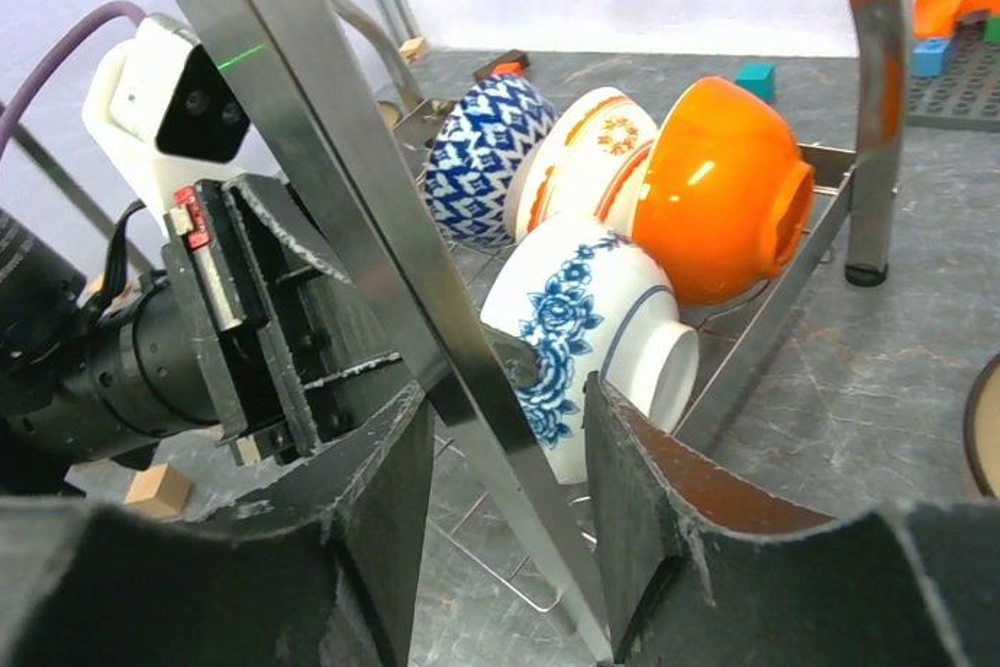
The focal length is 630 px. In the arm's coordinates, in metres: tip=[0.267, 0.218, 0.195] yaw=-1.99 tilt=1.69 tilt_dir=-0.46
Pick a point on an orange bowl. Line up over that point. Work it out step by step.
Orange bowl: at (725, 195)
Where the gripper would land: (641, 650)
Error right in the image ~ 0.077 m
Error up in the image ~ 0.136 m
Image right, in the arm's axes = (cos(yaw), sin(yaw)) = (cos(-1.99), sin(-1.99)) = (-0.407, -0.913)
Image up, in the arm's axes = (-sin(yaw), cos(yaw)) = (0.913, -0.407)
Move = error right * image right + error up * image up = 0.077 * (-0.407, -0.913) + 0.136 * (0.913, -0.407) = (0.093, -0.126) m
Target = tip + move = (0.267, 0.218) + (0.093, -0.126) = (0.360, 0.092) m
Distance to move = sqrt(0.093**2 + (-0.126)**2) = 0.157 m
Lined up already (within 0.02 m)? 0.157 >= 0.02, so no
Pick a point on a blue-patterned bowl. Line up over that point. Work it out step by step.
Blue-patterned bowl: at (499, 122)
Where the gripper would land: (641, 650)
Error right in the image ~ -0.024 m
Error up in the image ~ 0.242 m
Image right, in the arm's axes = (cos(yaw), sin(yaw)) = (cos(-1.99), sin(-1.99)) = (-0.407, -0.913)
Image up, in the arm's axes = (-sin(yaw), cos(yaw)) = (0.913, -0.407)
Move = error right * image right + error up * image up = -0.024 * (-0.407, -0.913) + 0.242 * (0.913, -0.407) = (0.231, -0.077) m
Target = tip + move = (0.267, 0.218) + (0.231, -0.077) = (0.498, 0.141) m
Distance to move = sqrt(0.231**2 + (-0.077)**2) = 0.243 m
Lined up already (within 0.02 m)? 0.243 >= 0.02, so no
